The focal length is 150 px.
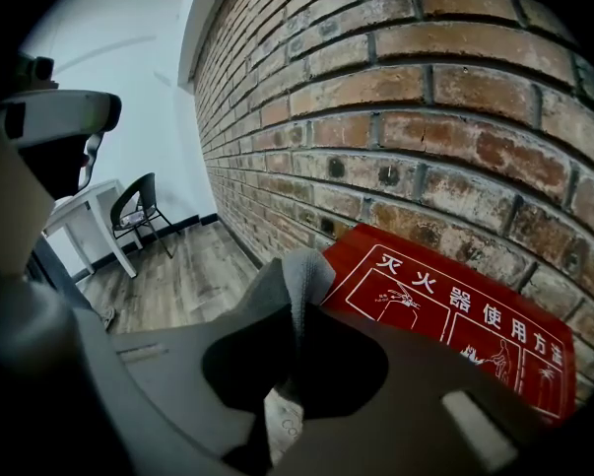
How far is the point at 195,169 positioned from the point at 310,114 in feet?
4.87

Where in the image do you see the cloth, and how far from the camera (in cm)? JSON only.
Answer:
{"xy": [297, 278], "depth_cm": 10.3}

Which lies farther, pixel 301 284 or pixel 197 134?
pixel 197 134

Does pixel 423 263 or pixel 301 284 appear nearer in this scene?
pixel 301 284

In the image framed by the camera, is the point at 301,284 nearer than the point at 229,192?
Yes

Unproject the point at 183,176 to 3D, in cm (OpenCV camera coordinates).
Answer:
(-110.4, -58.2, 118.8)

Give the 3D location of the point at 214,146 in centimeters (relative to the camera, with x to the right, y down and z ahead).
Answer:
(-50.7, -55.1, 75.2)

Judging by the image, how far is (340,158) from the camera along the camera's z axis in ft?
0.69

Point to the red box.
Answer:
(449, 322)

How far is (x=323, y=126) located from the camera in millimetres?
205

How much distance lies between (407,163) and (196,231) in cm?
171.5

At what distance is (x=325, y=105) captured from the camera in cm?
18.3

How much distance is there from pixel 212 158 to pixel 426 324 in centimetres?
122.3

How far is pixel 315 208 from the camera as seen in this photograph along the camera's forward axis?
30.3 centimetres

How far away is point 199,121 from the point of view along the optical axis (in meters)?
0.92

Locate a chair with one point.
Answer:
(140, 209)

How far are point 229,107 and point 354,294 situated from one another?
2.303ft

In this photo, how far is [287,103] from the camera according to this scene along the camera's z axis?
23.5 centimetres

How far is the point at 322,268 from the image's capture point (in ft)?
0.38

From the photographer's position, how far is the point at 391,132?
0.451 feet
